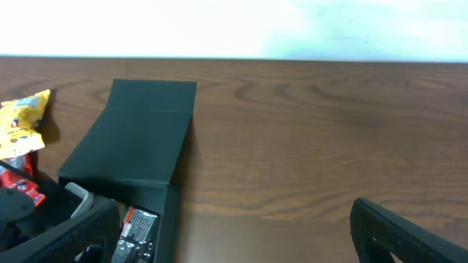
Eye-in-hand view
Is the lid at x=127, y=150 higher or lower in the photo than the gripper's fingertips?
The lid at x=127, y=150 is higher in the photo.

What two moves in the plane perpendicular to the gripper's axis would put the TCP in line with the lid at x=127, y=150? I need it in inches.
Move 7.8 in left and 5.8 in down.

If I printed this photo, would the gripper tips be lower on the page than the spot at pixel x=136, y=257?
No.

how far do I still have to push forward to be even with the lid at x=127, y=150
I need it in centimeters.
The lid at x=127, y=150: 31.4 cm.

